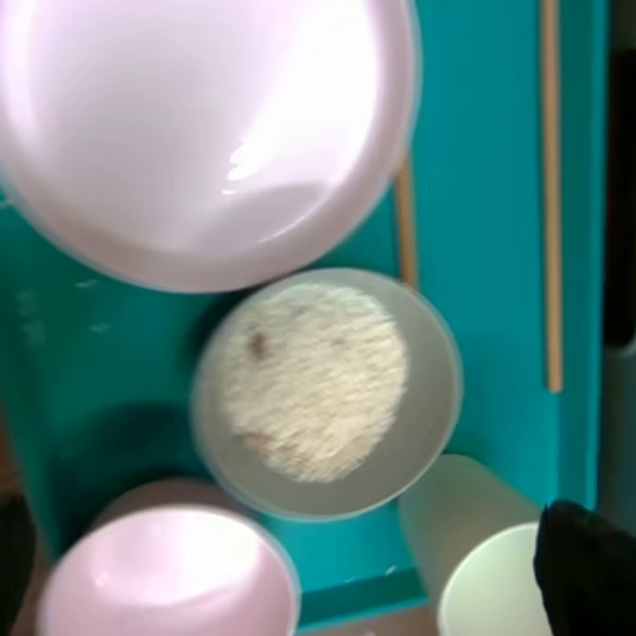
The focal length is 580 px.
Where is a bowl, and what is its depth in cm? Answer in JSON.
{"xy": [295, 500], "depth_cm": 28.4}
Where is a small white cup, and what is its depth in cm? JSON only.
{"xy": [469, 518], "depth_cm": 26.2}
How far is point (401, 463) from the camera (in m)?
0.288
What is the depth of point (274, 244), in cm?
27.1
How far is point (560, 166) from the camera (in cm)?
29.1
